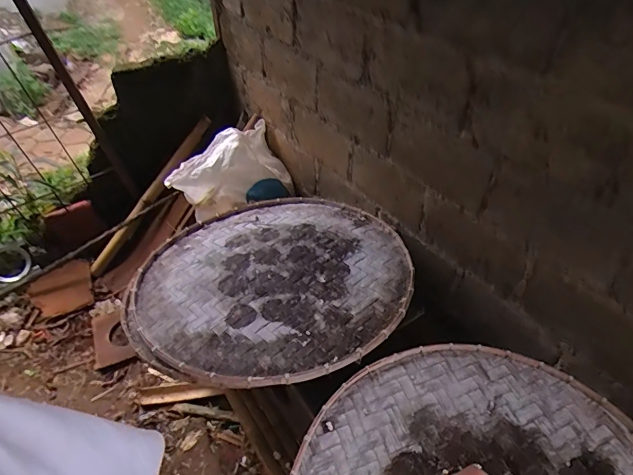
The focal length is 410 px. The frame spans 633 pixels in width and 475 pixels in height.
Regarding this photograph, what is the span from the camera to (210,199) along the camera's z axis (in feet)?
4.901

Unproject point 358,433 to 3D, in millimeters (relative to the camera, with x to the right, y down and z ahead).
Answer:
(78, 361, 762)

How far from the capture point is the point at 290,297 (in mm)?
987

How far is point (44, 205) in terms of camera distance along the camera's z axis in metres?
1.677

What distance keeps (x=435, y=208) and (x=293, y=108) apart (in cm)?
61.8

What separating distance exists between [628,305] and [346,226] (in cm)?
68.4

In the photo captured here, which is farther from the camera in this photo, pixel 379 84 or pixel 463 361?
pixel 379 84

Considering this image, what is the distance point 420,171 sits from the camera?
109.6 cm

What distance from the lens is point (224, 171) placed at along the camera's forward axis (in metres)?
1.391

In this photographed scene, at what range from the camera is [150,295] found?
3.329 ft

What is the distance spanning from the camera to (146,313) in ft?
3.153

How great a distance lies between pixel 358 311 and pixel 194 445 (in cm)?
78.8

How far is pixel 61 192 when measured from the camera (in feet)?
5.517

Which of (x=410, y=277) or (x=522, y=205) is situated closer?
(x=522, y=205)

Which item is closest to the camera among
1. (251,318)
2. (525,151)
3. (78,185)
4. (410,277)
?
(525,151)

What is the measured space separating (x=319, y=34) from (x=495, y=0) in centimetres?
57.3

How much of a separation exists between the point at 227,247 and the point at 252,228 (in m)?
0.104

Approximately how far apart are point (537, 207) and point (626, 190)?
171 mm

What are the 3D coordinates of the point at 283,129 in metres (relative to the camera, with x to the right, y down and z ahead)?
(-0.123, -0.397, 1.520)

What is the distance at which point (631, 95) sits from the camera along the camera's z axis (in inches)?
25.37

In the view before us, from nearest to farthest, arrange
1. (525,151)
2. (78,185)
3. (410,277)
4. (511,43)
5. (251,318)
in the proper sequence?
(511,43) → (525,151) → (251,318) → (410,277) → (78,185)

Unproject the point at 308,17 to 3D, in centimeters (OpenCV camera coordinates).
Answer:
(-2.2, -63.3, 119.2)
